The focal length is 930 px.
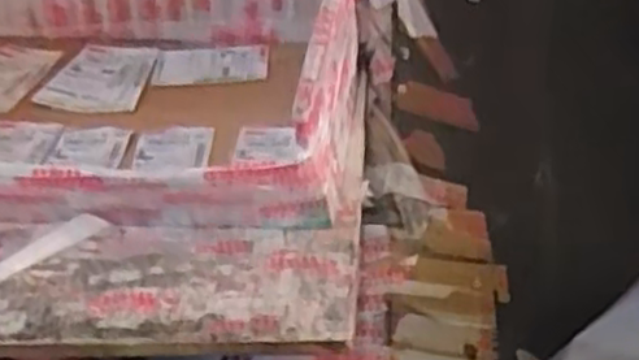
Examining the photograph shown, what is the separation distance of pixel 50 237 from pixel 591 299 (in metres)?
0.536

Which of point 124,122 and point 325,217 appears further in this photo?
point 124,122

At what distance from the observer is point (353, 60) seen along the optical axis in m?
1.037

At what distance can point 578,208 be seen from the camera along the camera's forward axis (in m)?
0.972

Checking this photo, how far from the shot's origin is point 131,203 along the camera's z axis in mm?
857

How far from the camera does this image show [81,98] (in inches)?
41.26

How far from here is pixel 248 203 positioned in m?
0.849

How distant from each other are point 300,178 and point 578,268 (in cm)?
32.6

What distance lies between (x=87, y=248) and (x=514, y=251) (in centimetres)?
43.1

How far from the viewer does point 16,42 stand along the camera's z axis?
1.129 metres

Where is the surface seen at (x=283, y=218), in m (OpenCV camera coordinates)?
(-0.032, 0.037, 0.865)

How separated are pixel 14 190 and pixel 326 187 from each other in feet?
0.924

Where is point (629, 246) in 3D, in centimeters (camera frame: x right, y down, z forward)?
(32.6, 6.9, 95.3)

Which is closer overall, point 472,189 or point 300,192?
point 300,192

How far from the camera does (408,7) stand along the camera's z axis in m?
1.084

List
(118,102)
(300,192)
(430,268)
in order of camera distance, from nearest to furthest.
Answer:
(300,192), (430,268), (118,102)

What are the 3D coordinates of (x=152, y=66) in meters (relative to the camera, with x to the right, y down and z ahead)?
(-0.187, -0.126, 1.083)

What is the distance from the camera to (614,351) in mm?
750

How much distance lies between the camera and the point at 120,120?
3.320ft

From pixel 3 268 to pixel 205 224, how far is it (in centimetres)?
18.5

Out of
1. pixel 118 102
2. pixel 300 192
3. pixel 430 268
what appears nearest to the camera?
pixel 300 192

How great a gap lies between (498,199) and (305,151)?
25.1 cm

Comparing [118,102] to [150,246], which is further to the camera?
[118,102]
